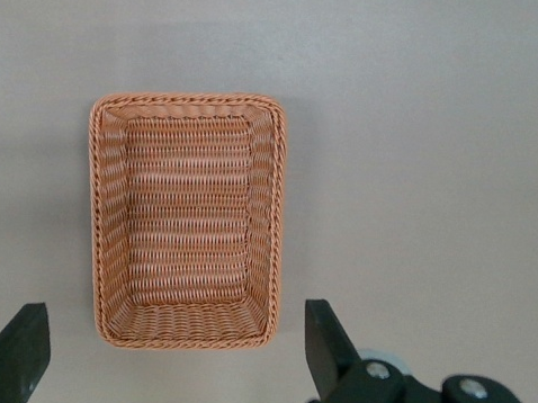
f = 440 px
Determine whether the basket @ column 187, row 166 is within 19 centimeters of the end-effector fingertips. no
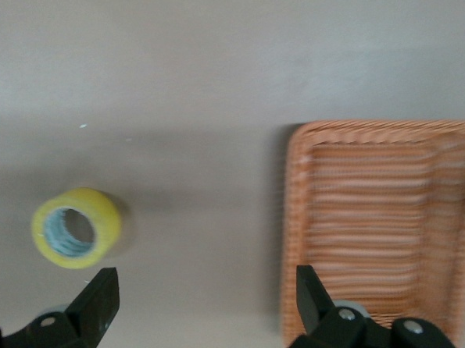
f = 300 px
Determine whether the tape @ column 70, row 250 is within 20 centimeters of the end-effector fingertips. no
